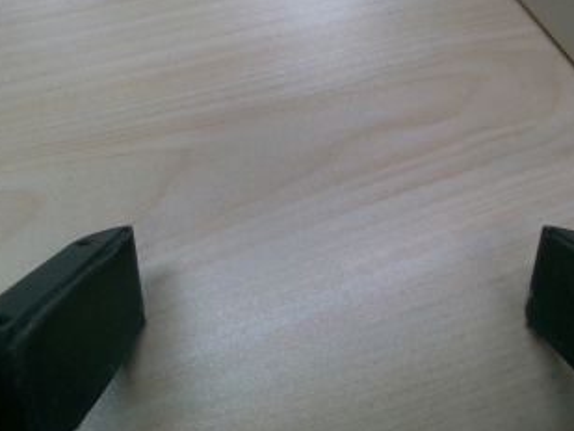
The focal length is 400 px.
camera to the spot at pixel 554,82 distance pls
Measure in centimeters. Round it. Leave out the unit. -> 17
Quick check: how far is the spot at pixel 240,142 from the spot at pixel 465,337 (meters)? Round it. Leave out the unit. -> 0.10
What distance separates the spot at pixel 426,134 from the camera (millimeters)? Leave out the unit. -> 156
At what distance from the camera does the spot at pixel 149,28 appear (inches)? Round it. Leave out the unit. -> 7
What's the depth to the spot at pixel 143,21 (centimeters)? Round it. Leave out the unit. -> 19
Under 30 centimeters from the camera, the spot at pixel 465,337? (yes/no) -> yes
